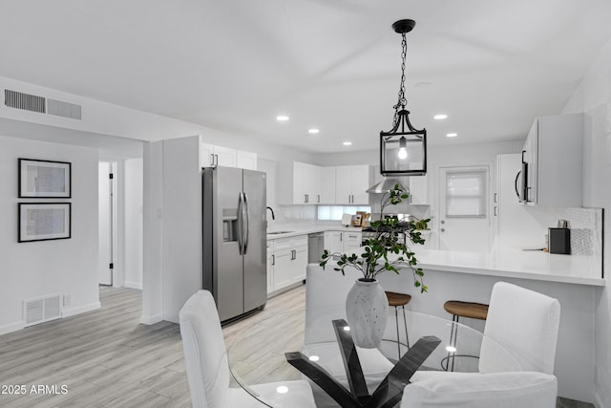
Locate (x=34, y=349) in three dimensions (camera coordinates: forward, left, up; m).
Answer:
(3.37, 2.51, -1.35)

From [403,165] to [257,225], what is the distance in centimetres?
266

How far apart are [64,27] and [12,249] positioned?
2.96 m

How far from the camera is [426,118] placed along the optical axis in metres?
4.35

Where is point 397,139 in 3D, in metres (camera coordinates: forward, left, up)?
(2.20, -0.56, 0.39)

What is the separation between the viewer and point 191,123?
15.2ft

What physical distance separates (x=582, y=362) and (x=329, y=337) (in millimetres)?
1862

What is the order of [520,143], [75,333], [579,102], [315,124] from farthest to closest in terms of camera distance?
[520,143], [315,124], [75,333], [579,102]

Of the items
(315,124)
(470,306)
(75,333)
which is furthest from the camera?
(315,124)

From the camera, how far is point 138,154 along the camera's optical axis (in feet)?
16.4

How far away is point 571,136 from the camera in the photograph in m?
2.67

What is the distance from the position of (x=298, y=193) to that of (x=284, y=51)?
4.09 m

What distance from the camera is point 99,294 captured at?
5383mm

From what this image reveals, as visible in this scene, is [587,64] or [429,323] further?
[587,64]

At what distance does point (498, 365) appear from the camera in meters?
1.75

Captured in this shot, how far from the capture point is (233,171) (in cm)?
415

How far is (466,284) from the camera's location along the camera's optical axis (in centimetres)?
290

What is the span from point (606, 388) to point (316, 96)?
3036 mm

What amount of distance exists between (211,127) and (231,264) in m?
1.93

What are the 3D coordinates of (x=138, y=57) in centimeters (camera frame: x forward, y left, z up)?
(254, 117, 102)

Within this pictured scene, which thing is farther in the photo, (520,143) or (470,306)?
(520,143)

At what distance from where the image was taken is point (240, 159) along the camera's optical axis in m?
4.71

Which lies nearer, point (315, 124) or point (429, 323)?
point (429, 323)
